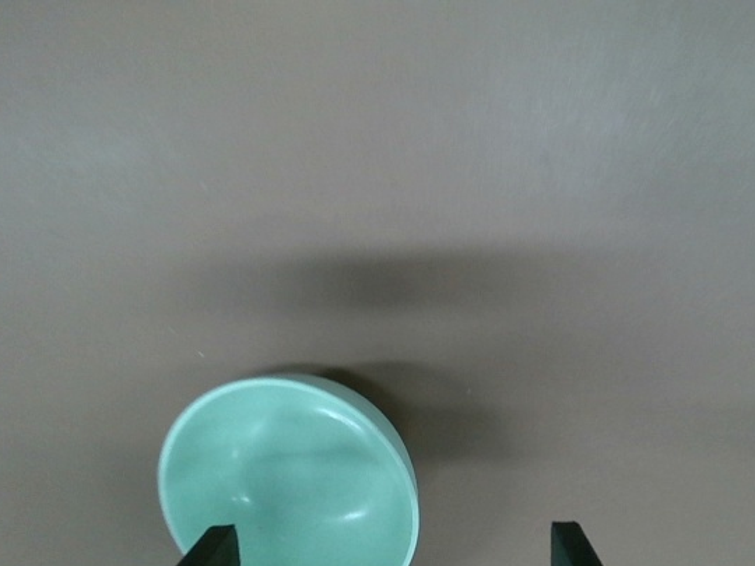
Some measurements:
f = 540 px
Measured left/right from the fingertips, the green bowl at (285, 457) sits 70 mm to the left.
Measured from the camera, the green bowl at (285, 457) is 304 mm away.
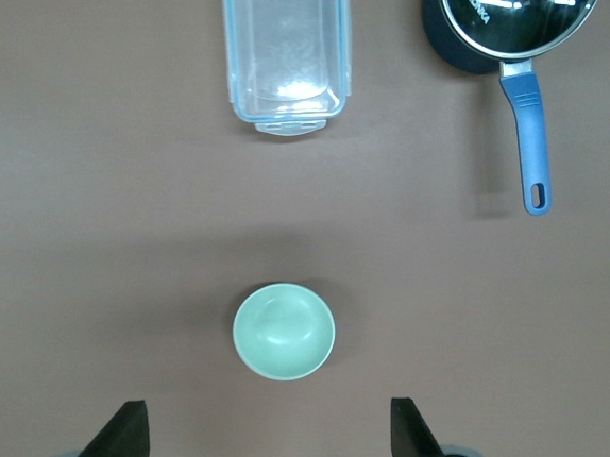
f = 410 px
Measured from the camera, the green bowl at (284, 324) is 589 mm away.
